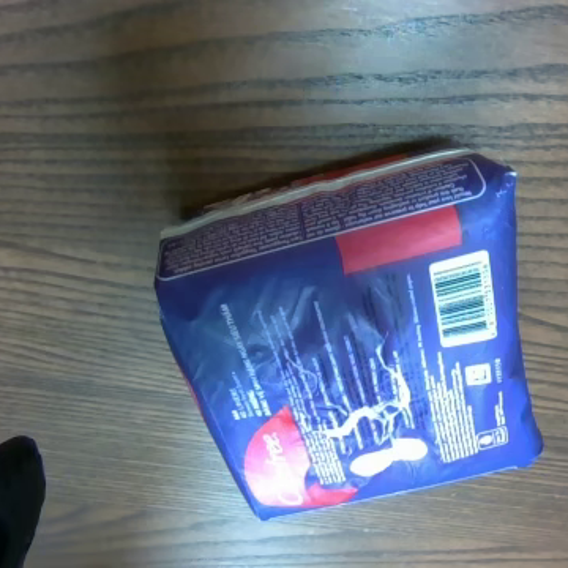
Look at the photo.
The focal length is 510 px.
To slide the barcode until it touches the pack, which way, left or right, must the barcode be pushed as seen in the image? Return JSON. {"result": "left"}
If this photo is mirrored horizontally, which side of the pack will the barcode be on, right or left? Return JSON. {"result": "left"}
